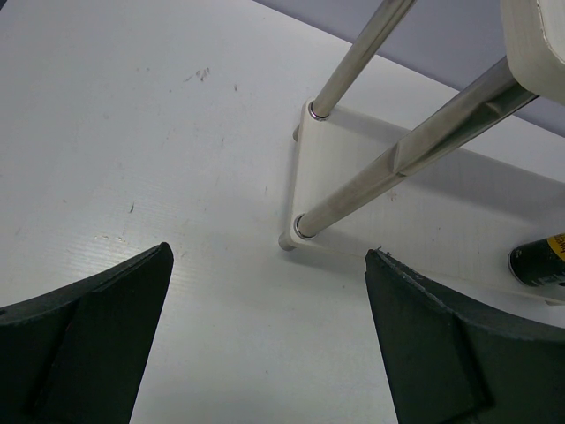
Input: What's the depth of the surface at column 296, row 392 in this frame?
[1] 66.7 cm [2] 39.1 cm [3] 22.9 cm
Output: 2
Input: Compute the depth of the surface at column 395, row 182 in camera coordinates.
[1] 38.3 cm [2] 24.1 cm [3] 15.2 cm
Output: 2
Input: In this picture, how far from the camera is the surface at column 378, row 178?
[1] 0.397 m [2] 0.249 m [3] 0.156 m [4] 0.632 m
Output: 2
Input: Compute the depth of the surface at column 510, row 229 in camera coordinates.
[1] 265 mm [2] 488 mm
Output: 2
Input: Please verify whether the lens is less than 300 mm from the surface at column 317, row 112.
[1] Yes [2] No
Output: 2
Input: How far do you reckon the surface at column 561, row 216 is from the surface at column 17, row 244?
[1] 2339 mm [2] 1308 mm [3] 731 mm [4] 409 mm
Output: 3
